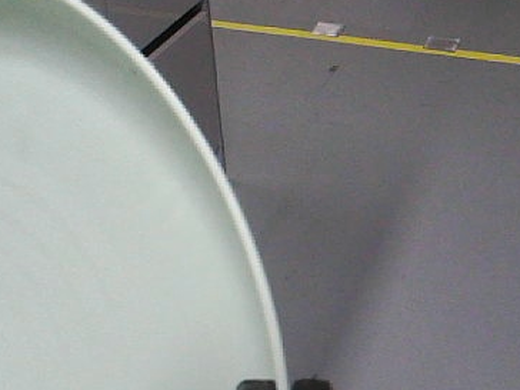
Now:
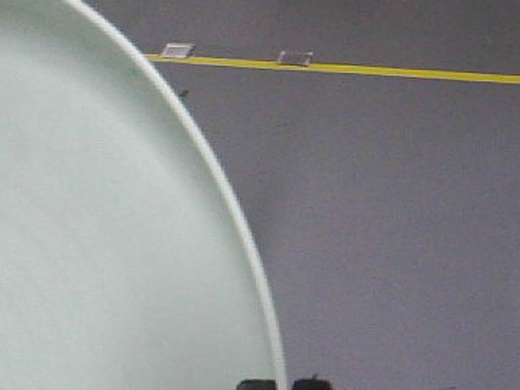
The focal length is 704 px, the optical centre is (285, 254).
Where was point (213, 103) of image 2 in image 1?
[360, 81]
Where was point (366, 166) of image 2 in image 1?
[508, 150]
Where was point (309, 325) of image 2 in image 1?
[446, 289]
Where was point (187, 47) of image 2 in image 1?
[337, 27]
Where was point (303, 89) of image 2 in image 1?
[448, 74]
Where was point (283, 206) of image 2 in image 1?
[425, 180]
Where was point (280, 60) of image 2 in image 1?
[427, 45]
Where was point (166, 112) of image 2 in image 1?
moved
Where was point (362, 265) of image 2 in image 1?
[500, 241]
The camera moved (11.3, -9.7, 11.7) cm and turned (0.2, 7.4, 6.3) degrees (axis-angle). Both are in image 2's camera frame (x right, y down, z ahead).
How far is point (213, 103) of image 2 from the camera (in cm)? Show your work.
In image 1: (360, 81)
Lens distortion: small
Without the rotation = (360, 81) rotated by (-0.2, -7.4, -6.3) degrees = (250, 82)
Parallax in x = 250 − 213 = 37 px
Pixels from centre = 250 − 285 = -35 px
Depth = (focal length × move right − pixels from centre × move ahead) / parallax = (704 × 11.3 − (-35) × 11.7) / 37 = (7955.2 − (-409.5)) / 37 = 8364.7 / 37 = 226.1 cm
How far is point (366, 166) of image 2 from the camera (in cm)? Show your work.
In image 1: (508, 150)
Lens distortion: small
Without the rotation = (508, 150) rotated by (-0.2, -7.4, -6.3) degrees = (399, 137)
Parallax in x = 399 − 366 = 33 px
Pixels from centre = 399 − 285 = 114 px
Depth = (focal length × move right − pixels from centre × move ahead) / parallax = (704 × 11.3 − 114 × 11.7) / 33 = (7955.2 − 1333.8) / 33 = 6621.4 / 33 = 200.6 cm
